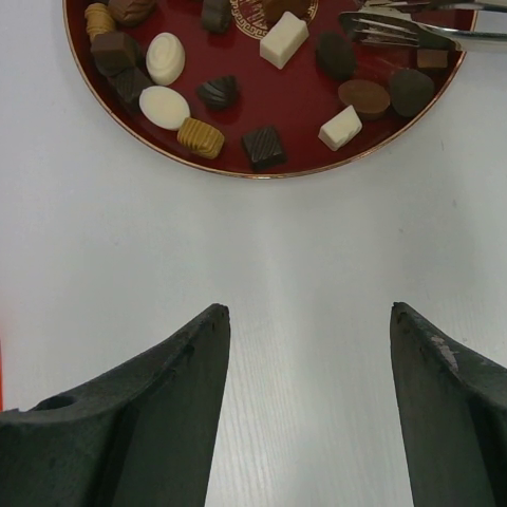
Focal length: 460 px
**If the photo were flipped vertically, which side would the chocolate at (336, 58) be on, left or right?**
Right

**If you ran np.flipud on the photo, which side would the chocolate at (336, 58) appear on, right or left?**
Right

